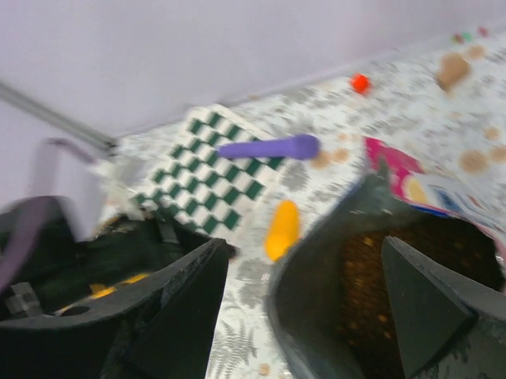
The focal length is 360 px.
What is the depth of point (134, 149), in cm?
93.2
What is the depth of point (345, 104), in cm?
69.4
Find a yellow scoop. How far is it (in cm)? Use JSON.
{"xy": [284, 228], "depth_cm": 61.7}
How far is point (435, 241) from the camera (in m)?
0.409
